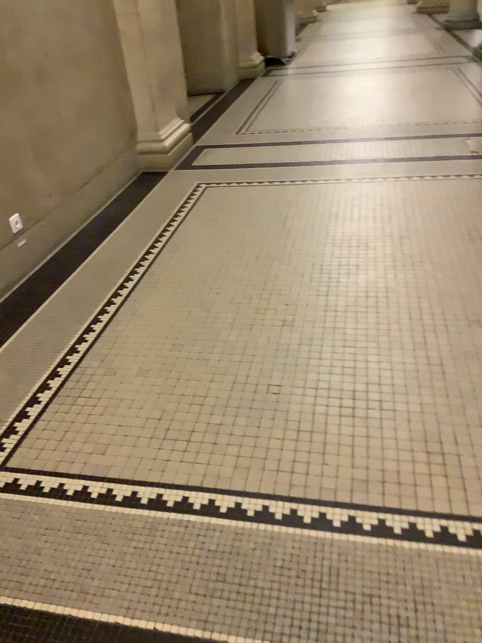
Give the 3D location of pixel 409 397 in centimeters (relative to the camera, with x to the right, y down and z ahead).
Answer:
(59, 29, 186)

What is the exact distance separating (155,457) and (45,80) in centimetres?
231

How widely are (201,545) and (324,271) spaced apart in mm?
1600

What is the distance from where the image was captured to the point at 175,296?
2594 mm

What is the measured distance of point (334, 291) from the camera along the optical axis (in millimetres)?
2504

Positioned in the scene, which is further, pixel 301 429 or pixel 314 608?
pixel 301 429

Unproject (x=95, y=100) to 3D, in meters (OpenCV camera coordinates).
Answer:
(-0.96, -1.43, 3.54)

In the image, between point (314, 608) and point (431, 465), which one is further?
point (431, 465)

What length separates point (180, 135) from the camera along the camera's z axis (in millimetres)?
4863

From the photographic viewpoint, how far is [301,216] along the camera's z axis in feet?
11.0

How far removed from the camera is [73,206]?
3.31 m

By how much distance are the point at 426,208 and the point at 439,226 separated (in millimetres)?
276

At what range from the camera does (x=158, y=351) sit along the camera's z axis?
2.21 metres

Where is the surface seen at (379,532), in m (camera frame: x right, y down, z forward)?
(0.37, 0.58, 1.41)

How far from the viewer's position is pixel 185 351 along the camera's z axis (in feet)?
7.21

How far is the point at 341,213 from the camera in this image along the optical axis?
3316 millimetres

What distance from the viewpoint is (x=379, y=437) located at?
1.71 metres

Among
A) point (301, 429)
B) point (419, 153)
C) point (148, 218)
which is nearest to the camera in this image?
point (301, 429)

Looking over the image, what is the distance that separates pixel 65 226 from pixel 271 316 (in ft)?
5.24

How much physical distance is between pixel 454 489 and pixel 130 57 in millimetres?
3724

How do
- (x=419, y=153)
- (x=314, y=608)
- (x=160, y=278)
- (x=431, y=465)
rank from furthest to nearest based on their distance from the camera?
(x=419, y=153) > (x=160, y=278) > (x=431, y=465) > (x=314, y=608)

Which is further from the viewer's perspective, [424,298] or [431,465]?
[424,298]

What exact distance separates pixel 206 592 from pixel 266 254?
191cm
